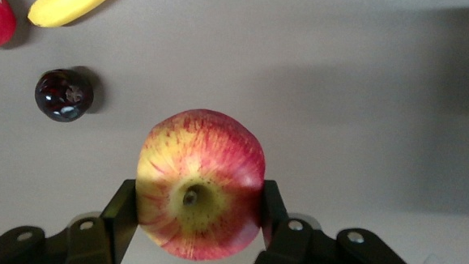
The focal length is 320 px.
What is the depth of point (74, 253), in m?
0.094
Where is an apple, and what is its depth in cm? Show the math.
Pixel: (199, 184)
Edge pixels: (193, 259), (206, 110)
Size in pixels = sqrt((206 - 193)**2 + (259 - 110)**2) = 150 px
True size ~ 7.0 cm
Depth = focal length * true size / size in pixels = 320 * 7.0 / 150 = 14.9 cm
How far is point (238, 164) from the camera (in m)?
0.143
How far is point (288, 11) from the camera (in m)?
0.348
